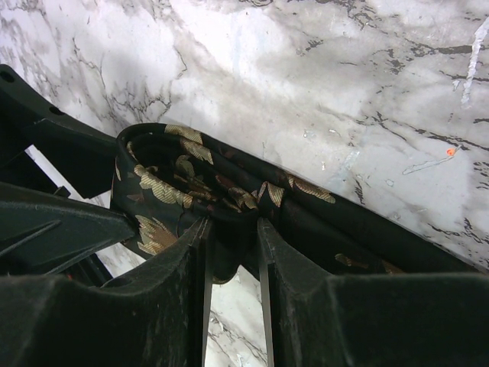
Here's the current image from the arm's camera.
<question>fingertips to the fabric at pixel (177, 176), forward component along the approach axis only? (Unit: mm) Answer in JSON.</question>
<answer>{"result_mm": 33}</answer>
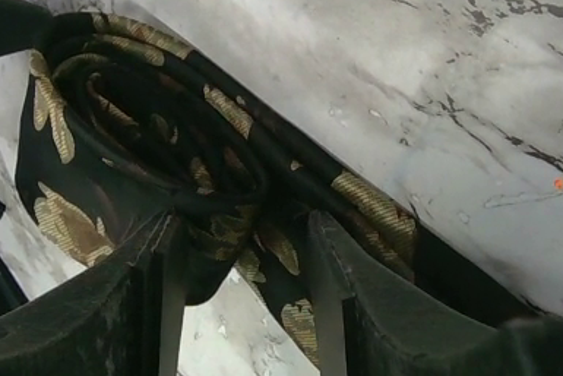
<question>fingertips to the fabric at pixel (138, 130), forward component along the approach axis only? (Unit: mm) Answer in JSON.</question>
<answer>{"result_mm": 29}</answer>
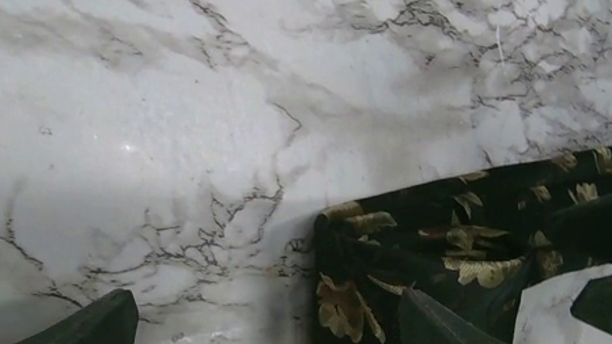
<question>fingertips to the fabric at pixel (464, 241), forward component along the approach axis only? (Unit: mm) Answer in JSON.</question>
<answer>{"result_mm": 51}</answer>
